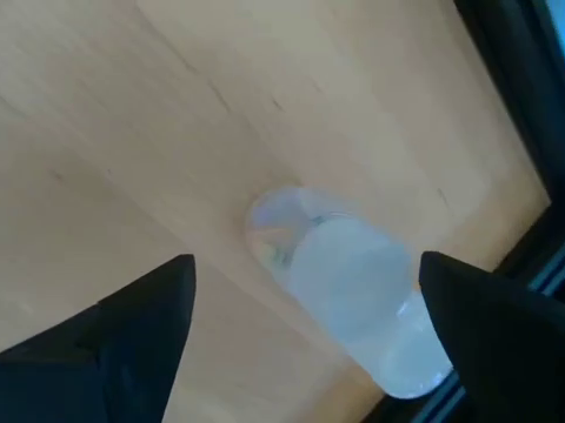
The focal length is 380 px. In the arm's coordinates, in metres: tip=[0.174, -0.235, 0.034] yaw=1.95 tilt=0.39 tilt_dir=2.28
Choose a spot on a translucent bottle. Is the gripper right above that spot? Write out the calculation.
Translucent bottle: pixel (349, 299)
Spot straight below the gripper: (307, 277)
Offset right in the picture ≈ 0.009 m
Offset up in the picture ≈ -0.005 m
Picture right, in the arm's axes = (cos(yaw), sin(yaw)) = (cos(1.95), sin(1.95)) = (-0.370, 0.929)
Picture up, in the arm's axes = (-sin(yaw), cos(yaw)) = (-0.929, -0.370)
Move = offset right · picture right + offset up · picture up = 0.009 · (-0.370, 0.929) + (-0.005) · (-0.929, -0.370) = (0.001, 0.010) m
Target = tip + move = (0.174, -0.235) + (0.001, 0.010) = (0.175, -0.225) m
Length of the move = √(0.001² + 0.010²) = 0.010 m
Lined up (within 0.02 m)? 0.010 < 0.02, so yes
